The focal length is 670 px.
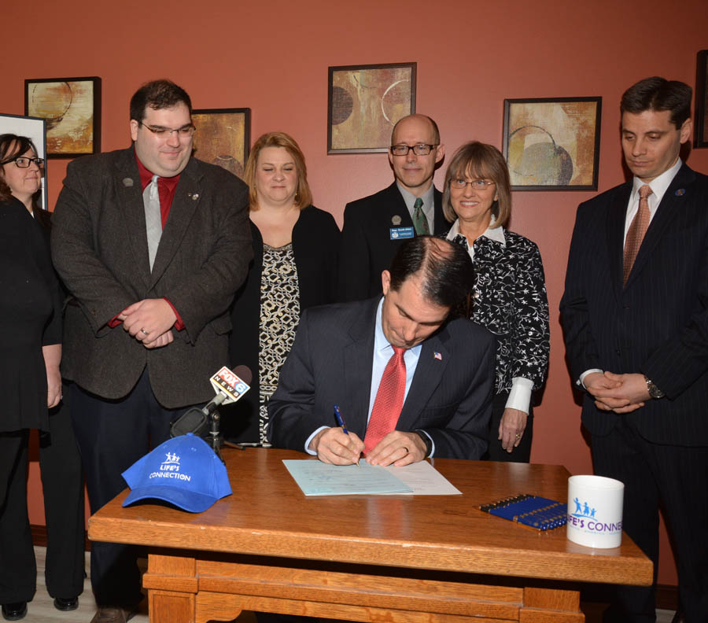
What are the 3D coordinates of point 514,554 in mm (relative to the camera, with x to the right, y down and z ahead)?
(304, 461, 1263)

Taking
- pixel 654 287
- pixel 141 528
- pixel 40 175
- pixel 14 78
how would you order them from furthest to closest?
pixel 14 78, pixel 40 175, pixel 654 287, pixel 141 528

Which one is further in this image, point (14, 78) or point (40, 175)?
point (14, 78)

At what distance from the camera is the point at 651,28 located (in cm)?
303

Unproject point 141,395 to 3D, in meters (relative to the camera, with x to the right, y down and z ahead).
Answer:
(-0.79, 0.31, 2.46)

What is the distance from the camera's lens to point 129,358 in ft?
7.90

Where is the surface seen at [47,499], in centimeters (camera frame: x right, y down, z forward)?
(-134, 82, 291)

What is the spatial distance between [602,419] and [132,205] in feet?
6.30

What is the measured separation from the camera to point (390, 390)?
6.46 ft

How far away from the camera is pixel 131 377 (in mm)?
2400

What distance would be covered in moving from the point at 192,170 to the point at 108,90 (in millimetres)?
1298

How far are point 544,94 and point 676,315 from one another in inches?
53.0

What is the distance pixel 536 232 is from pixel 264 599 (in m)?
2.36

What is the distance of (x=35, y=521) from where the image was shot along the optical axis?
3.71 metres

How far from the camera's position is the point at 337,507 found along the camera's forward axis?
1.45 m

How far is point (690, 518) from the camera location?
7.70 feet

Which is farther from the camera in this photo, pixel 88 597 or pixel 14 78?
pixel 14 78

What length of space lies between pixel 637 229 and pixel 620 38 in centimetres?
113

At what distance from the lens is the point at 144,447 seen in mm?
2527

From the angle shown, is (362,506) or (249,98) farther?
(249,98)

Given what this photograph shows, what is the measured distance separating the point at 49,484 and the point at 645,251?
2619 mm

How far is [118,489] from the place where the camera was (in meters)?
2.47

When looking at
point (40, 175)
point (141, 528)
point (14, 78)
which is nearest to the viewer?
point (141, 528)
